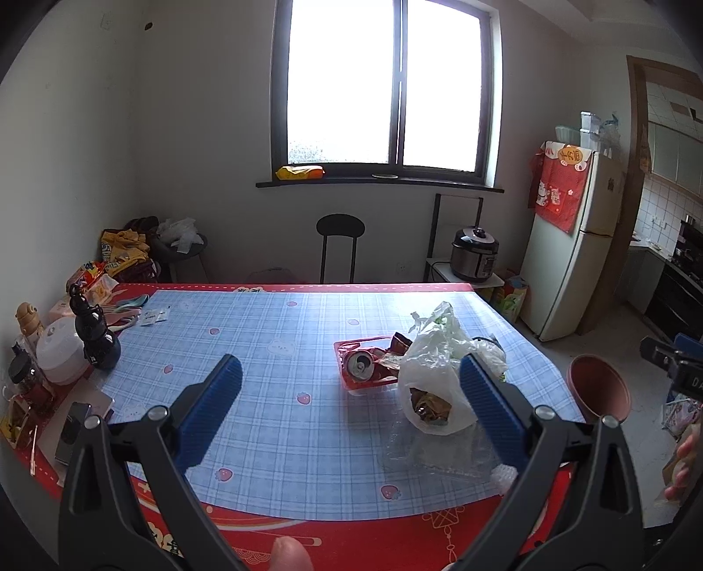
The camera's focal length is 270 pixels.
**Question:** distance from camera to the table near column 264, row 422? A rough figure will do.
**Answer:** 41 cm

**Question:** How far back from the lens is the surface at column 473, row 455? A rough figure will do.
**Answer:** 32 cm

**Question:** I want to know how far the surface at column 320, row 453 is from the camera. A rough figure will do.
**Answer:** 37 cm

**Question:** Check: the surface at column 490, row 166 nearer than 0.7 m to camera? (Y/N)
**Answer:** N

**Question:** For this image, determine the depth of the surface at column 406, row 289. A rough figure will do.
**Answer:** 81 cm

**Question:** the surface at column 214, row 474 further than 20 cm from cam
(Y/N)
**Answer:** Y

